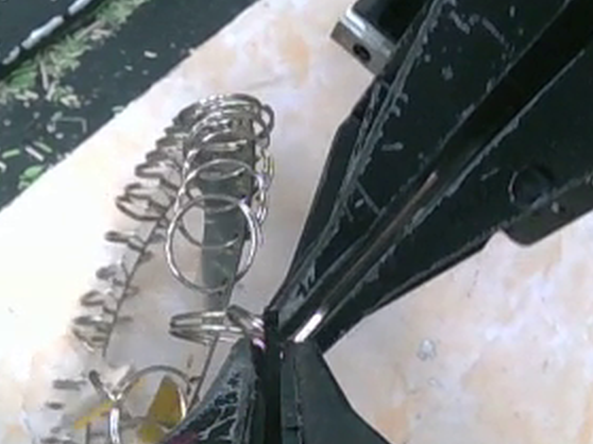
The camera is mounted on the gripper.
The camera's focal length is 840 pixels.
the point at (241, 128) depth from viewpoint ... 34.3 centimetres.
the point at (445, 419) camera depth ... 36.8 centimetres.
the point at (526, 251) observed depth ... 39.3 centimetres.
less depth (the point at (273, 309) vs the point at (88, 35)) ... The point at (273, 309).
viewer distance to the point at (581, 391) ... 39.2 centimetres.
